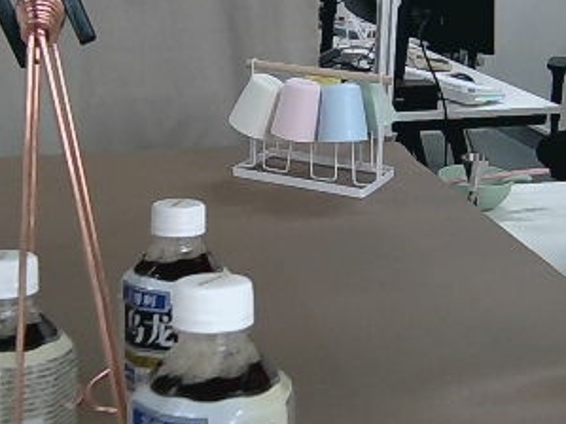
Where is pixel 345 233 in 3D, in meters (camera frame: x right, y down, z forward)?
(0.083, 0.029, 1.163)

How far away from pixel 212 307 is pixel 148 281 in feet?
0.454

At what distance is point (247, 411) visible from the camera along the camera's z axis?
34.6 centimetres

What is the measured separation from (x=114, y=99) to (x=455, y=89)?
98.0 centimetres

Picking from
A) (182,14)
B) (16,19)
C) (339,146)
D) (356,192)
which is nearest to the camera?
(16,19)

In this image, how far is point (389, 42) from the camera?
5.018 feet

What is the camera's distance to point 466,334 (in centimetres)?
90.0

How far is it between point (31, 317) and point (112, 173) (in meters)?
0.990

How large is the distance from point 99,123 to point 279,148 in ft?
2.429

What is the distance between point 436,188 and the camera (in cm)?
135.0

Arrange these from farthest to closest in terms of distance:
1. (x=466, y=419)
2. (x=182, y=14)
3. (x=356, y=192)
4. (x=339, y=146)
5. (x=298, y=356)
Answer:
1. (x=182, y=14)
2. (x=339, y=146)
3. (x=356, y=192)
4. (x=298, y=356)
5. (x=466, y=419)

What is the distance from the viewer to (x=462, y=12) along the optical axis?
2.291 metres

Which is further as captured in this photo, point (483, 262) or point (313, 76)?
point (313, 76)

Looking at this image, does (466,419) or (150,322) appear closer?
(150,322)

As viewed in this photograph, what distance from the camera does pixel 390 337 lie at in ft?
2.921

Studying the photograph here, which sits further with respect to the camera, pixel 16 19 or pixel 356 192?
pixel 356 192

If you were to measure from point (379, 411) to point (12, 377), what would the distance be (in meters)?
0.423

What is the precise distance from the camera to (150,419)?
1.152ft

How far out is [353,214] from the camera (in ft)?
4.025

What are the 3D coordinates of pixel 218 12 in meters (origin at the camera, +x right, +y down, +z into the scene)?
(-0.153, -0.476, 2.070)

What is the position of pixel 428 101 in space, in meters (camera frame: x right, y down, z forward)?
(0.387, -0.294, 2.305)

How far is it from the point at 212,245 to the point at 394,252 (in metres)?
0.230

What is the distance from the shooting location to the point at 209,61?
210.1 centimetres
